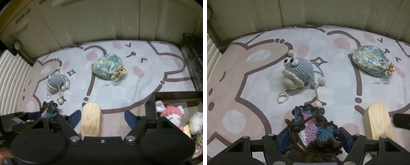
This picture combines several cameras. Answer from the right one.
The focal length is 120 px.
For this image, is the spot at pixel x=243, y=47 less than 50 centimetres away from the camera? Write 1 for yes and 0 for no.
1

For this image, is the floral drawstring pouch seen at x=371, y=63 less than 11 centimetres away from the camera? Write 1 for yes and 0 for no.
0

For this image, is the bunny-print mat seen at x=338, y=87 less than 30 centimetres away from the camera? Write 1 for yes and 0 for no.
1

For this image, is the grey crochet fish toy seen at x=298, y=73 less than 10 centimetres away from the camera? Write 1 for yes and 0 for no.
0

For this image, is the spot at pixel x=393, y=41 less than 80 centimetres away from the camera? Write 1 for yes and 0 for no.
1

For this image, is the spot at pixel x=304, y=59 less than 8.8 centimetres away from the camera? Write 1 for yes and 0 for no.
0

